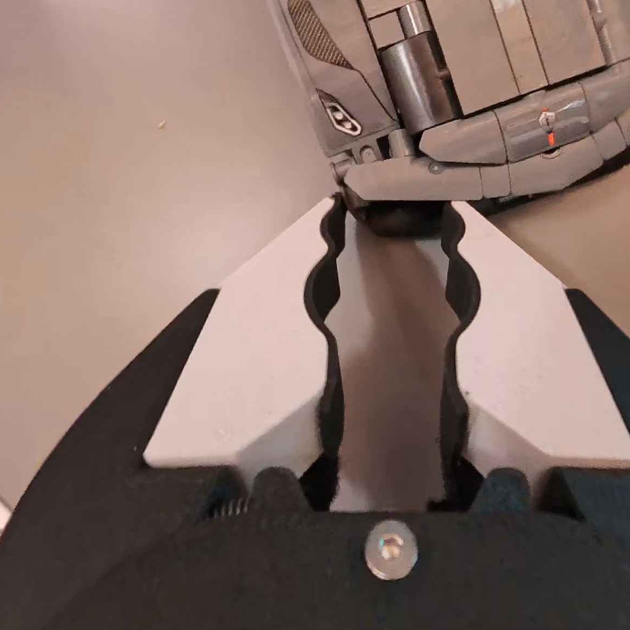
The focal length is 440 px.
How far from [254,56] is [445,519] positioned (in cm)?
17.3

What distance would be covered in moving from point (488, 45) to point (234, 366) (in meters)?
0.10

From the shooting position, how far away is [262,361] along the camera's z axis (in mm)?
82

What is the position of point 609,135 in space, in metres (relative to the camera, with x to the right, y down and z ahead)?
(0.084, -0.051, 0.105)

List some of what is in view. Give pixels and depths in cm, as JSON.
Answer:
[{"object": "desk", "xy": [42, 118], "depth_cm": 18.7}]

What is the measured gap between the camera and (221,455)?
7.0cm

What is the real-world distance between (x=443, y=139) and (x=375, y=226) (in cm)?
4.7

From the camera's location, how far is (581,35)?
3.75 inches

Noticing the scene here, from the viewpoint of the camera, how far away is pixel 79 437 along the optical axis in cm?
7.6

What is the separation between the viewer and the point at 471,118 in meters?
0.11

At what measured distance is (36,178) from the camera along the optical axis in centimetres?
18.9

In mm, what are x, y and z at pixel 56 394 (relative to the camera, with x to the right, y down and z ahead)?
(-94, 27, 194)

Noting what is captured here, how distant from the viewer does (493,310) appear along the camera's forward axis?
0.273ft

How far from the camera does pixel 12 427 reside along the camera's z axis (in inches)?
7.81
